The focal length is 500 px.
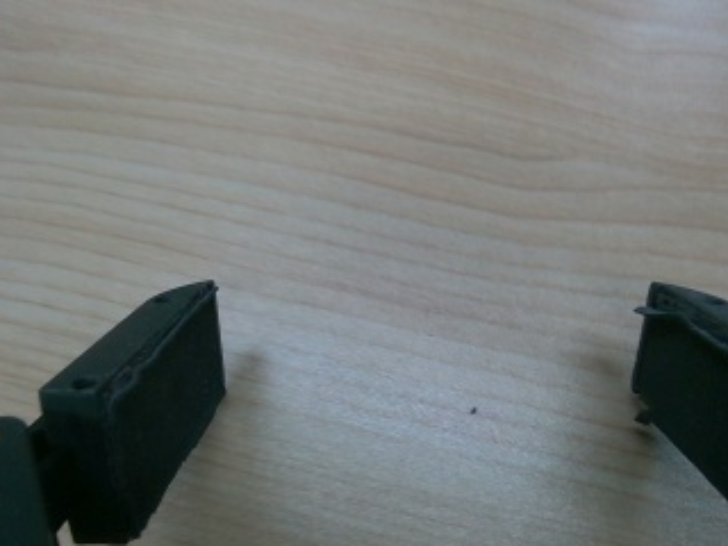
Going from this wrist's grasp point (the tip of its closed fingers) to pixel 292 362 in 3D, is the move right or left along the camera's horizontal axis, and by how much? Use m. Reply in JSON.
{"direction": "left", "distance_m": 0.029}

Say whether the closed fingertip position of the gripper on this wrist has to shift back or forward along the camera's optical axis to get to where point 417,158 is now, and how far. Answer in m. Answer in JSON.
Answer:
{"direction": "forward", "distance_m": 0.018}

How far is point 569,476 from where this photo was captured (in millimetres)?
94

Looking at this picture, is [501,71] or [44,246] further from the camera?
[501,71]

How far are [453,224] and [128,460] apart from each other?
85 mm

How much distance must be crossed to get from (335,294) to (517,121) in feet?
0.233

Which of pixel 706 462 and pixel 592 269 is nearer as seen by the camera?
pixel 706 462

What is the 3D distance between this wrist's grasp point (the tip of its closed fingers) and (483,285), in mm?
15

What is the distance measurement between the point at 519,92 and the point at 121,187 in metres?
0.112

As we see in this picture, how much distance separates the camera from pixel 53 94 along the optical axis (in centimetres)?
14.6

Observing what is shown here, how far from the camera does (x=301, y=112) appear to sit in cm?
13.9

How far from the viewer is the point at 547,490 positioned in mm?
93

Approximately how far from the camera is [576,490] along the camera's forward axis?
93 millimetres

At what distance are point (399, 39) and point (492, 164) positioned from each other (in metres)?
0.054

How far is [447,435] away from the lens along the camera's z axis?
3.86 inches

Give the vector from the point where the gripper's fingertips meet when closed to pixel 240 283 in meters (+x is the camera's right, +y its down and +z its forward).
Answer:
(-0.042, -0.004, 0.003)

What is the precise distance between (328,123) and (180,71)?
50mm

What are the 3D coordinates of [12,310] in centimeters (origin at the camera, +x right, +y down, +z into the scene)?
(-8.0, 0.8, 11.5)

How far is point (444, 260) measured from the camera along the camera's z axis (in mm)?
116

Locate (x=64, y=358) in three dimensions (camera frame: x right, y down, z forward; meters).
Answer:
(-0.065, 0.018, 0.109)

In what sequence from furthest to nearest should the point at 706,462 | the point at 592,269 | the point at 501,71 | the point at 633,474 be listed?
1. the point at 501,71
2. the point at 592,269
3. the point at 633,474
4. the point at 706,462

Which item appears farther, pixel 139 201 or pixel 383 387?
pixel 139 201

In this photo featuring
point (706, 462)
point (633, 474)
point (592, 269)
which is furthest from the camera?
point (592, 269)

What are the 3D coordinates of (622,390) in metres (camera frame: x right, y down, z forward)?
(0.054, 0.024, 0.101)

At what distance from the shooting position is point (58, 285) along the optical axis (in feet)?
0.384

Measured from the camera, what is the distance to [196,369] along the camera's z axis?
0.079 meters

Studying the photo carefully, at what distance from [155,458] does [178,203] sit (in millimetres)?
75
